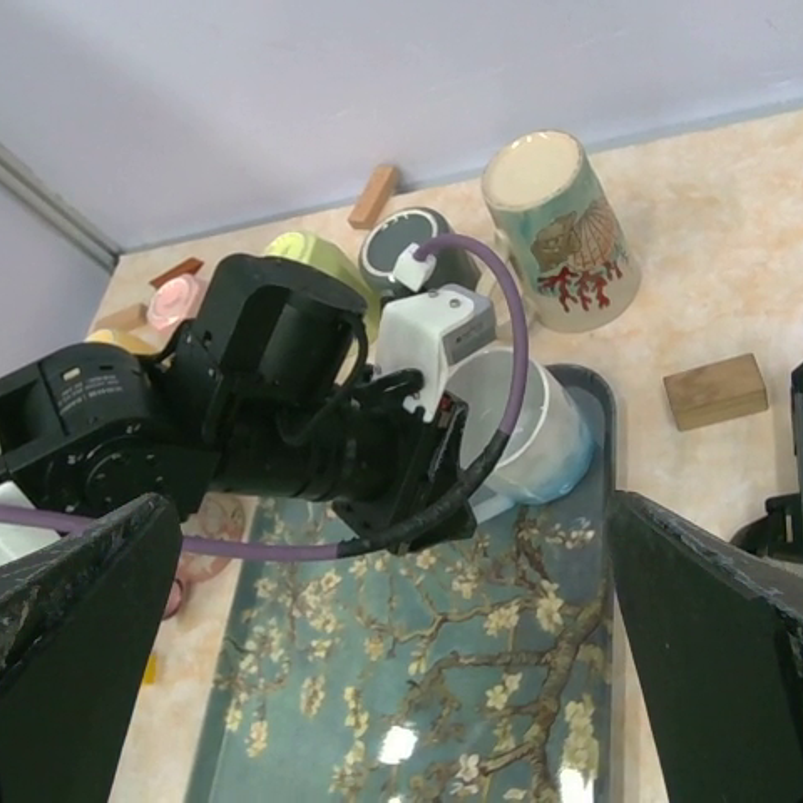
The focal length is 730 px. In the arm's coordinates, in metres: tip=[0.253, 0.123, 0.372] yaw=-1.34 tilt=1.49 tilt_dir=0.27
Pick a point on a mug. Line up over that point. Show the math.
Mug: at (549, 209)
Spot straight below the gripper: (677, 763)
Error right in the image ≈ 0.004 m
Error up in the image ≈ 0.320 m
Image right, in the arm's axes = (cos(yaw), sin(yaw)) = (cos(-1.34), sin(-1.34)) = (0.229, -0.973)
Image up, in the arm's axes = (-sin(yaw), cos(yaw)) = (0.973, 0.229)
Move = error right * image right + error up * image up = 0.004 * (0.229, -0.973) + 0.320 * (0.973, 0.229) = (0.312, 0.069) m
Goal = tip + move = (0.253, 0.123) + (0.312, 0.069) = (0.565, 0.192) m
Distance to move = sqrt(0.312^2 + 0.069^2) = 0.320 m
Lined up before moving (within 0.02 m)? 0.320 >= 0.02, so no
